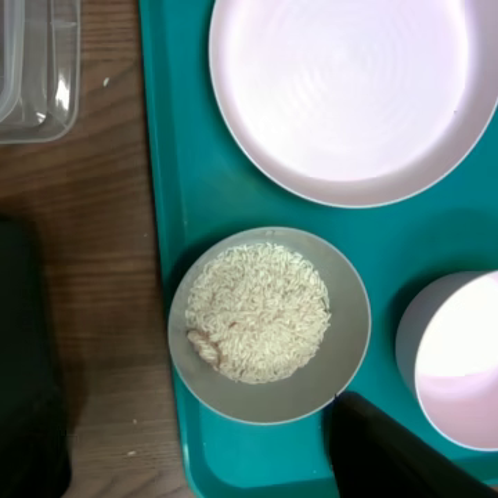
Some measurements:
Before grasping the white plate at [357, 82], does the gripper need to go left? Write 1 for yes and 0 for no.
0
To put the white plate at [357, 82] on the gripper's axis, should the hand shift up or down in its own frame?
up
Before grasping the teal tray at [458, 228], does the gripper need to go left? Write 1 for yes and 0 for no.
0
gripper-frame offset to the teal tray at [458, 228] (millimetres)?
right 180 mm, then down 52 mm, then forward 217 mm
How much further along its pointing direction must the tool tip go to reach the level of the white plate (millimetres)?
roughly 237 mm
